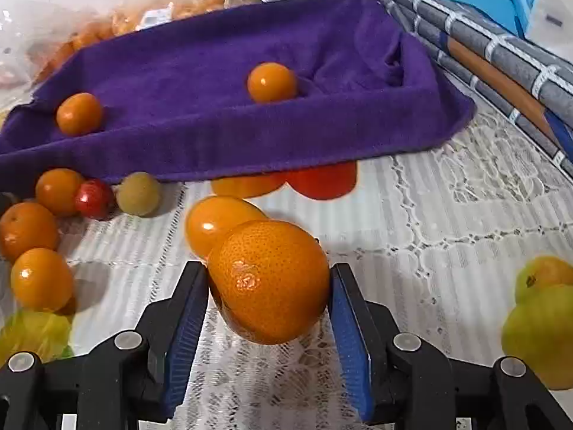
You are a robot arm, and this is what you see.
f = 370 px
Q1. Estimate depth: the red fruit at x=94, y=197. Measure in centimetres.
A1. 19.8 centimetres.

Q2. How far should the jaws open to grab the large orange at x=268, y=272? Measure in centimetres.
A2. 3.6 centimetres.

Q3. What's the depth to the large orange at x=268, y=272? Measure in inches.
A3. 4.1 inches.

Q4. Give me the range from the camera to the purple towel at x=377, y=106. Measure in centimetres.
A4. 18.1 centimetres.

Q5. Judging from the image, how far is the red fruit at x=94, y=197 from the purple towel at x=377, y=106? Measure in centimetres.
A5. 16.7 centimetres.

